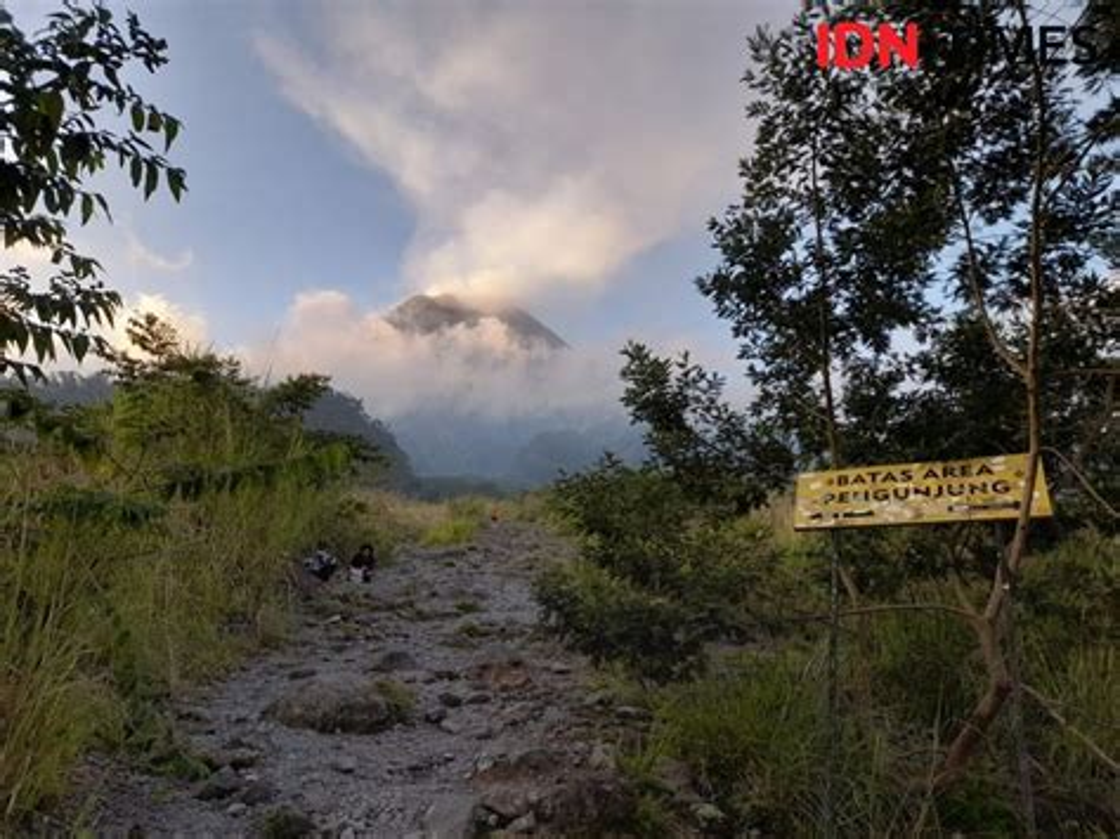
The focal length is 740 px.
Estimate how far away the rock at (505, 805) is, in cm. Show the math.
Endpoints: (481, 803), (529, 803)
Real size ~ 18.0 cm
Size in pixels = 529 - 481 = 48 px
Distance = focal length * real size / size in pixels = 740 * 18.0 / 48 = 277.5 cm
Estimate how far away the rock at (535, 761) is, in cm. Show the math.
Endpoints: (514, 759), (562, 759)
Real size ~ 19.8 cm
Size in pixels = 562 - 514 = 48 px
Distance = focal length * real size / size in pixels = 740 * 19.8 / 48 = 305.2 cm
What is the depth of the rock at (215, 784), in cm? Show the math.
Endpoints: (195, 797), (240, 776)
Real size ~ 19.3 cm
Size in pixels = sqrt((240 - 195)**2 + (797 - 776)**2) = 50 px
Distance = focal length * real size / size in pixels = 740 * 19.3 / 50 = 285.6 cm
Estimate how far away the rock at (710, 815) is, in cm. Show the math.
Endpoints: (694, 814), (725, 814)
Real size ~ 11.9 cm
Size in pixels = 725 - 694 = 31 px
Distance = focal length * real size / size in pixels = 740 * 11.9 / 31 = 284.1 cm
